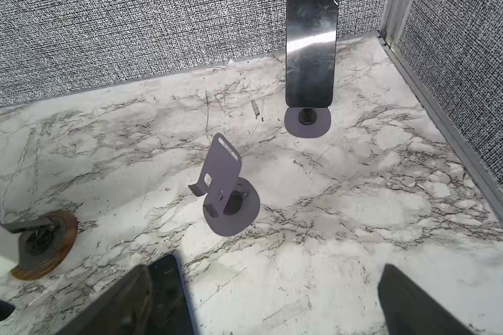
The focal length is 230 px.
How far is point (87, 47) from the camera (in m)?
0.49
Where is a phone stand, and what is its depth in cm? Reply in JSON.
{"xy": [230, 186], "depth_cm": 28.0}
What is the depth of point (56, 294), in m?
0.32
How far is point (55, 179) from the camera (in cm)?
43.2
